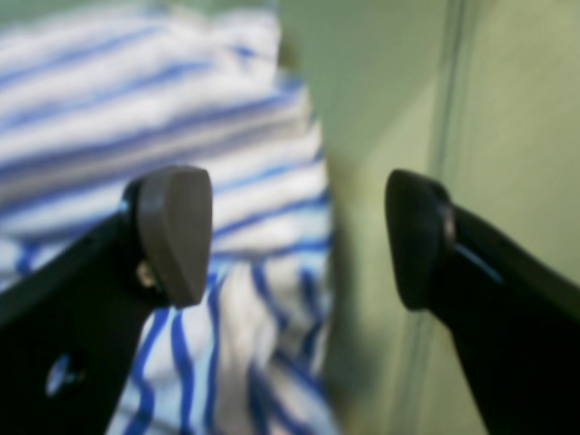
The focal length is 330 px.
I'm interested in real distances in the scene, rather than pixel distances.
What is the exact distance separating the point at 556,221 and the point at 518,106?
5.6cm

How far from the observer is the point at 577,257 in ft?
0.47

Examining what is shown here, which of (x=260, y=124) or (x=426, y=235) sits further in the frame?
(x=260, y=124)

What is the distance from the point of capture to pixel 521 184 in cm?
14.8

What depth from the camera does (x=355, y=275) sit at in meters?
0.14

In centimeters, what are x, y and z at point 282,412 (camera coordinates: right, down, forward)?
(-0.3, 8.0, 13.6)

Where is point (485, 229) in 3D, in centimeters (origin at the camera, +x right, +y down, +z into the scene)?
(4.3, 0.3, 7.1)

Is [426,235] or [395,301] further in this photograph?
[395,301]

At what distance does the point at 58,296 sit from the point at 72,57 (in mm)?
145

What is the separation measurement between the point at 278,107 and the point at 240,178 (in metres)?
0.04

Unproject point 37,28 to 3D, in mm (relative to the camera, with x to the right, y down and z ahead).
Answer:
(-122, -91, 161)

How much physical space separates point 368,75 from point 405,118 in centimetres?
2.7

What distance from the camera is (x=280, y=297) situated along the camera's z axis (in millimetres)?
142

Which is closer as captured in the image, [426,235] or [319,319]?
[426,235]

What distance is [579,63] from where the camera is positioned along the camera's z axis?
0.512 ft

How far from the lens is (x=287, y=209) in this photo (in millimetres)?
145

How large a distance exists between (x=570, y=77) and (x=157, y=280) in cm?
20.1

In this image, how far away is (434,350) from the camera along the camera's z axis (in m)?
0.14

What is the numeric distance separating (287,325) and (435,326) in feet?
0.21

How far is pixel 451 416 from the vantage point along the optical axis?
5.30 inches

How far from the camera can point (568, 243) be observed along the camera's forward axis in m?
0.14
